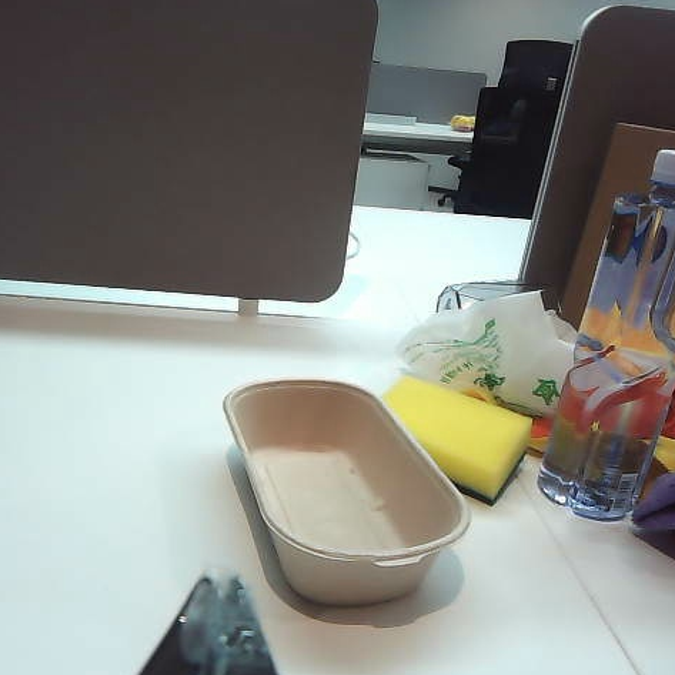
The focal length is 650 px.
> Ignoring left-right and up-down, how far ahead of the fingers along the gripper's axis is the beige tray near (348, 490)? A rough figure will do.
~10 inches.
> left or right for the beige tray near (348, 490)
Right.
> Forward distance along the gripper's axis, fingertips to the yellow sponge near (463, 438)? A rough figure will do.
~11 inches.
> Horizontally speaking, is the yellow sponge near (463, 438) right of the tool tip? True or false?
True.
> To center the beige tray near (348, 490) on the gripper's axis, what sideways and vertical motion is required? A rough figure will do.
Right 2 inches, down 9 inches.
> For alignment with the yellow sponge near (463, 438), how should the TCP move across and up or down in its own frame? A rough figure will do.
Right 5 inches, down 8 inches.
